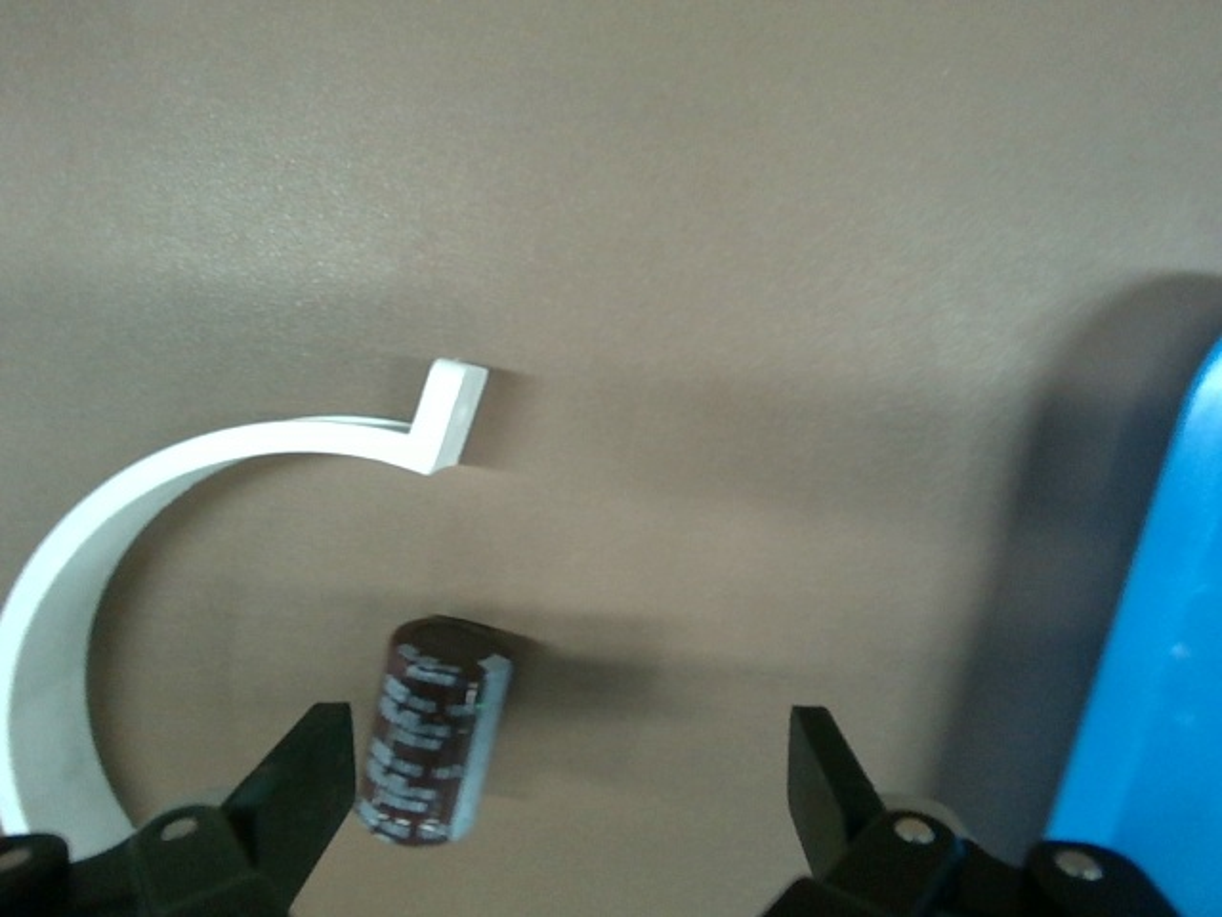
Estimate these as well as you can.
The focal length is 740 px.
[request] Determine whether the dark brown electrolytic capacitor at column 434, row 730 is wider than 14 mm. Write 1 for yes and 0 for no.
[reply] 1
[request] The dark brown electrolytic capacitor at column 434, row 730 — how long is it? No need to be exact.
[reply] I make the dark brown electrolytic capacitor at column 434, row 730 about 5 cm.
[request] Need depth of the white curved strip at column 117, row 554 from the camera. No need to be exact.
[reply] The camera is 19 cm from the white curved strip at column 117, row 554.
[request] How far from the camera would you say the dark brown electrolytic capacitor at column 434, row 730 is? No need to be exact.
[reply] Somewhere near 17 cm.
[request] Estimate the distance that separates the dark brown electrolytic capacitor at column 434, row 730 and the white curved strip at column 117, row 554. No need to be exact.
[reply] Best guess: 10 cm.
